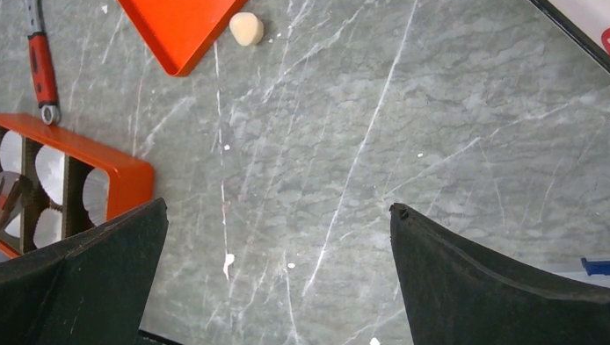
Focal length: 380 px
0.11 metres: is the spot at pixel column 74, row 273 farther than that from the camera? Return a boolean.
false

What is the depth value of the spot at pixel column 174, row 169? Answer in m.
The distance from the camera to the spot at pixel column 174, row 169 is 0.454 metres.

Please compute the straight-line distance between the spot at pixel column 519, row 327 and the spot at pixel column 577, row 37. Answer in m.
The straight-line distance between the spot at pixel column 519, row 327 and the spot at pixel column 577, row 37 is 0.260 metres.

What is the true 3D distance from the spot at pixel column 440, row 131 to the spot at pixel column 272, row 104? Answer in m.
In the real scene, the spot at pixel column 440, row 131 and the spot at pixel column 272, row 104 are separated by 0.162 metres, point to point.

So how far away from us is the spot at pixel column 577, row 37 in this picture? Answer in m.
The depth of the spot at pixel column 577, row 37 is 0.252 metres.

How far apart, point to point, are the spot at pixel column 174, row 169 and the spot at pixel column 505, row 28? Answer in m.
Between the spot at pixel column 174, row 169 and the spot at pixel column 505, row 28, the distance is 0.366 metres.

